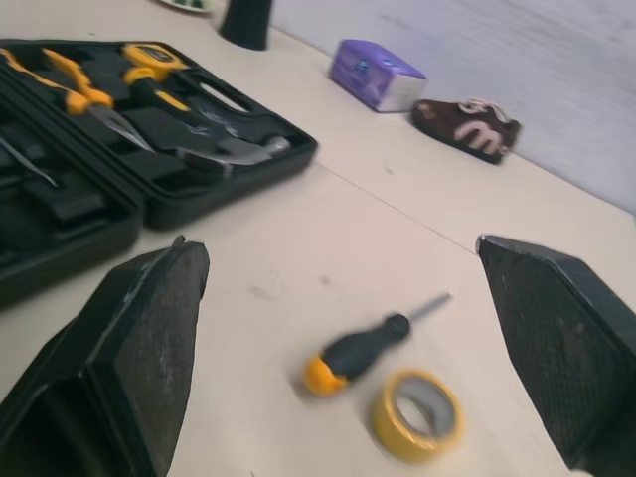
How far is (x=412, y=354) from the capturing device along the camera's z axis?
245mm

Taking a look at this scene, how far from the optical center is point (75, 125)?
0.908 feet

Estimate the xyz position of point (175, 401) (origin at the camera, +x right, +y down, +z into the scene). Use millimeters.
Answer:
(-27, 30, 73)

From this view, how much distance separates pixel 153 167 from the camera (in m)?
0.279

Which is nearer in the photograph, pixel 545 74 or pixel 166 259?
pixel 166 259

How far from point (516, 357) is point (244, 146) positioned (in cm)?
30.4

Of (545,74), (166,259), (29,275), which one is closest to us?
(166,259)

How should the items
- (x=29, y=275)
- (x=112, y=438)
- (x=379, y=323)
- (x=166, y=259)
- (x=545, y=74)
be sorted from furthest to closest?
(x=545, y=74) > (x=379, y=323) > (x=29, y=275) > (x=166, y=259) > (x=112, y=438)

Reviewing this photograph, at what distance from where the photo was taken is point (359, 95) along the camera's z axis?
0.629 metres

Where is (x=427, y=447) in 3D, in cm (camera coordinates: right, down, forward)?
(5.3, 10.0, 18.8)

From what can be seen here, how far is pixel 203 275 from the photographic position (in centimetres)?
9.9

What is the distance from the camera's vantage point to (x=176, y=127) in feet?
1.071

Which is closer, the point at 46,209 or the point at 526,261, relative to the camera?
the point at 526,261

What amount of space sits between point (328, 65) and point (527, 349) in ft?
2.390

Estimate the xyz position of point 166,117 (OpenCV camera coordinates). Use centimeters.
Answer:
(-12.9, -10.4, 33.5)

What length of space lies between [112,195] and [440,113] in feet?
1.707

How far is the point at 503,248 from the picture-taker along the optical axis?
0.087m

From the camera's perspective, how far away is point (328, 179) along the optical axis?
1.320ft

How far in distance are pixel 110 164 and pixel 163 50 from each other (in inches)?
9.16

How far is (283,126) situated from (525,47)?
494 mm

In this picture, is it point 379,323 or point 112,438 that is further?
point 379,323

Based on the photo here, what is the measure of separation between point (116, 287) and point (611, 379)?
79 millimetres

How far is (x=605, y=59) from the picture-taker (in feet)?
2.017
